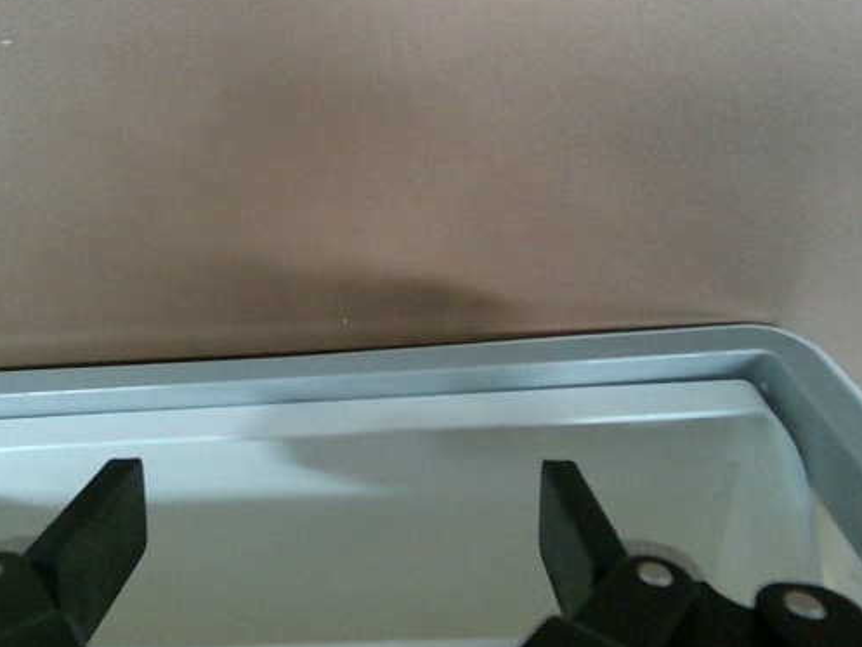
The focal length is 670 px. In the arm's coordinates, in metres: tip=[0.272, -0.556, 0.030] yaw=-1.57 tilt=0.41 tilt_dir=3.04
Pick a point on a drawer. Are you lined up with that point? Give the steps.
Drawer: pixel (346, 385)
Going straight down, the gripper lands at: (348, 455)
Gap right in the image ≈ 0.000 m
Gap up in the image ≈ 0.015 m
Image right, in the arm's axes = (cos(yaw), sin(yaw)) = (cos(-1.57), sin(-1.57)) = (0.001, -1.000)
Image up, in the arm's axes = (-sin(yaw), cos(yaw)) = (1.000, 0.001)
Move = gap right × image right + gap up × image up = 0.000 × (0.001, -1.000) + 0.015 × (1.000, 0.001) = (0.015, 0.000) m
Goal = tip + move = (0.272, -0.556) + (0.015, 0.000) = (0.287, -0.556) m
Distance to move = √(0.015² + 0.000²) = 0.015 m
Lined up (within 0.02 m)? 0.015 < 0.02, so yes
